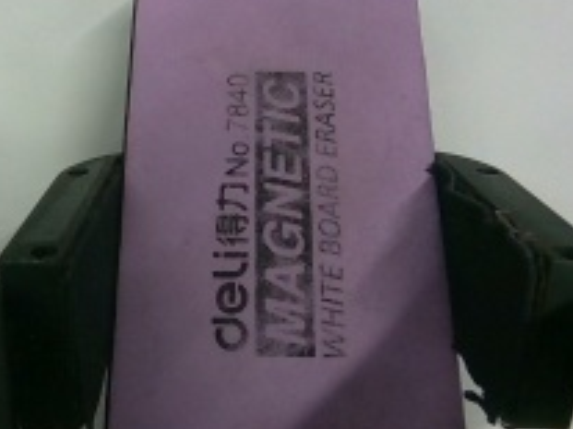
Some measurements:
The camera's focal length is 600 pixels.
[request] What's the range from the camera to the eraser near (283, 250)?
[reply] 3.3 inches
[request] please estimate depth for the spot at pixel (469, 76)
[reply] 5.4 inches
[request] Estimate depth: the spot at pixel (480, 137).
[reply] 5.3 inches
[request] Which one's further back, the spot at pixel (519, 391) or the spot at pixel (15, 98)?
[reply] the spot at pixel (15, 98)
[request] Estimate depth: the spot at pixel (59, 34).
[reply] 5.2 inches
